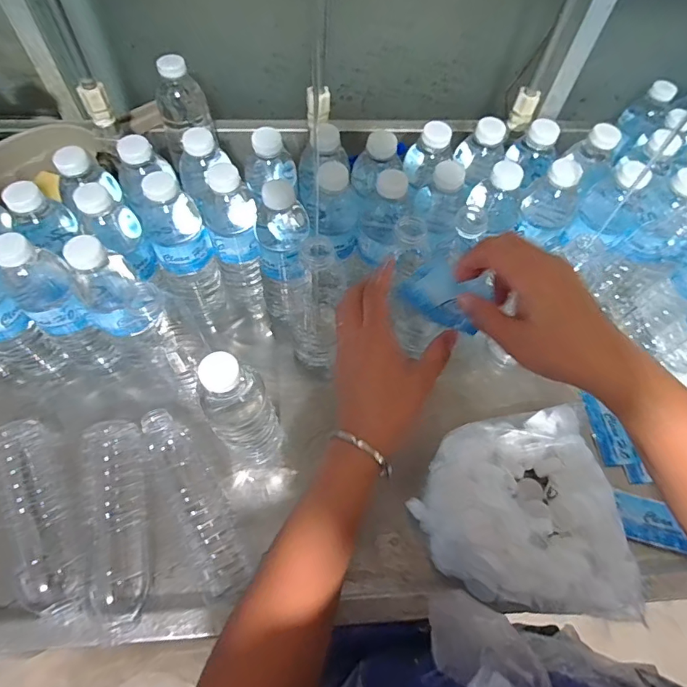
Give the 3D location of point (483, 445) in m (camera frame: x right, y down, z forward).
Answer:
(0.155, 0.113, 0.503)

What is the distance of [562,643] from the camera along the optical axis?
1.128 ft

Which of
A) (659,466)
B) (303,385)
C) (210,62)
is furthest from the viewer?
(210,62)

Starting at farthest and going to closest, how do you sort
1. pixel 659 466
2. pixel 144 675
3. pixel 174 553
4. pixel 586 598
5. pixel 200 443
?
pixel 144 675 > pixel 200 443 > pixel 174 553 > pixel 586 598 > pixel 659 466

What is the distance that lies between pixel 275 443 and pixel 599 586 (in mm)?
358

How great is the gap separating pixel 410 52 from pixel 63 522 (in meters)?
0.731

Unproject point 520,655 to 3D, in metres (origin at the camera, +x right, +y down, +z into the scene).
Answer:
(0.092, 0.163, 0.237)

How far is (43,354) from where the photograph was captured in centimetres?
52.8

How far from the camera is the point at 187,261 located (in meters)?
0.501

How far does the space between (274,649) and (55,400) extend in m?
0.419

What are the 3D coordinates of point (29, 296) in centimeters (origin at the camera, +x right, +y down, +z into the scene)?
(-29.6, -4.5, 43.0)

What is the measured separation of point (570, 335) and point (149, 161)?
1.406 feet

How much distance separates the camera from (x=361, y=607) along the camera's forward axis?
1.520 ft

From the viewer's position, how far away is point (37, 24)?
1.938 feet

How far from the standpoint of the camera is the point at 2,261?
395 millimetres

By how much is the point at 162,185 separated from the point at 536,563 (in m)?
0.516

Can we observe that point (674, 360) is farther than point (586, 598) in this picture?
Yes

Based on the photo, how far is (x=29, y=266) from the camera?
1.377 ft

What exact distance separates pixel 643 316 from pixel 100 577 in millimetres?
695

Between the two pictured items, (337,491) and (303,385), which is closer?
(337,491)

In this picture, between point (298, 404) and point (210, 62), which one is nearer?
point (298, 404)

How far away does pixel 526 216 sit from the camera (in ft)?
1.694

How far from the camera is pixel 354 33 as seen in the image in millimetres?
623
